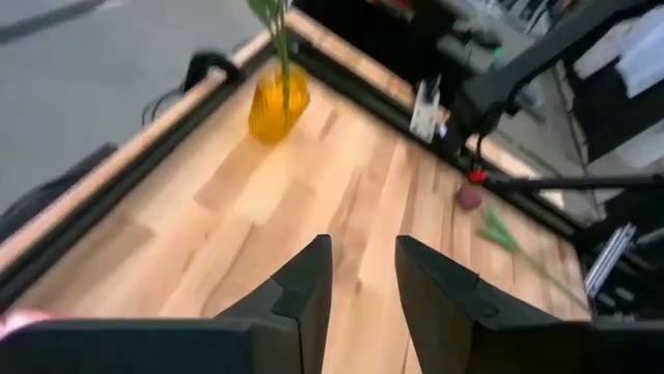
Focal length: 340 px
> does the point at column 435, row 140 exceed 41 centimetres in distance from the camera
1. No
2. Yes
2
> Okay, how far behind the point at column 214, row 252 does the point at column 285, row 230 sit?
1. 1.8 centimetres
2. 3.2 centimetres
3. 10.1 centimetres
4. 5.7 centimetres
4
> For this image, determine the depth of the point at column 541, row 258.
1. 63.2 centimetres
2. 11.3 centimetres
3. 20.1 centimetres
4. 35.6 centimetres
1
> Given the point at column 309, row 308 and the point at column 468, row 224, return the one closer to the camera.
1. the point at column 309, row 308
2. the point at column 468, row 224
1
